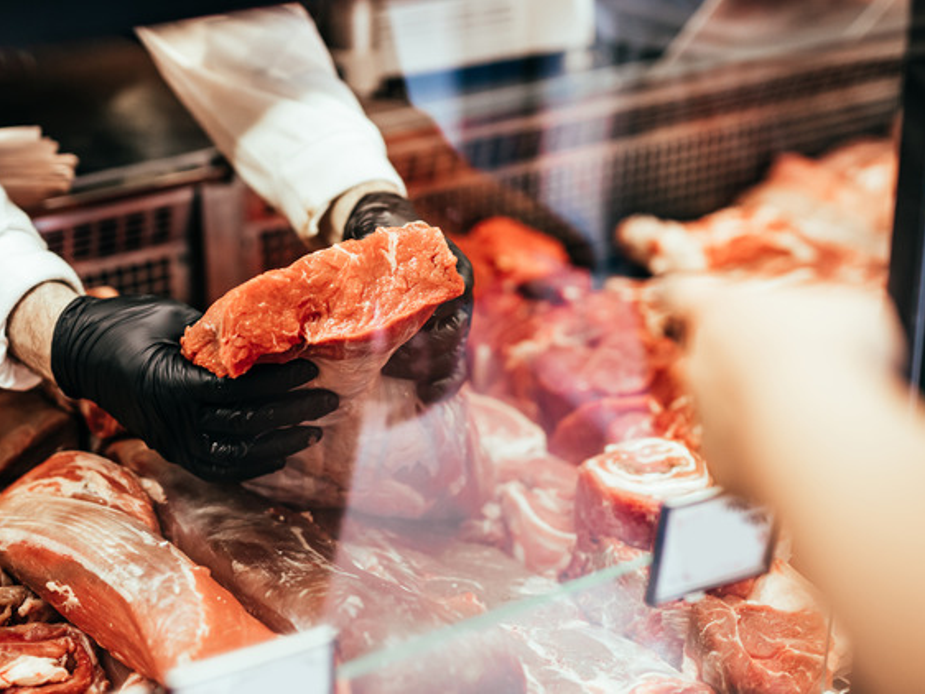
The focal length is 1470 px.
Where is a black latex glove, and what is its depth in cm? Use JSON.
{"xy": [183, 392], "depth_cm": 90.0}
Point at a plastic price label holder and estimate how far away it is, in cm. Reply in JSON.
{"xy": [708, 545], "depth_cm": 92.5}
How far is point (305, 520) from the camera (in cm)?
102.7
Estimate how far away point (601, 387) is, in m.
1.29
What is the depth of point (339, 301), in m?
0.87
